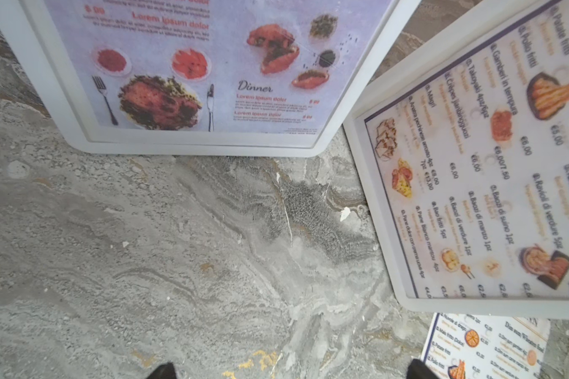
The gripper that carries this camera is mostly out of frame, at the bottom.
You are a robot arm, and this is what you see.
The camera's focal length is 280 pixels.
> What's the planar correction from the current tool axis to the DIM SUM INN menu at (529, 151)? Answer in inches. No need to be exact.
Right: 5 in, up: 2 in.
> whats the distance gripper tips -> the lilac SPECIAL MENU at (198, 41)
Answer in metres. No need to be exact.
0.13 m.
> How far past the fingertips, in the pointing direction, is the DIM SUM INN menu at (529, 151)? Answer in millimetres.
86 mm.
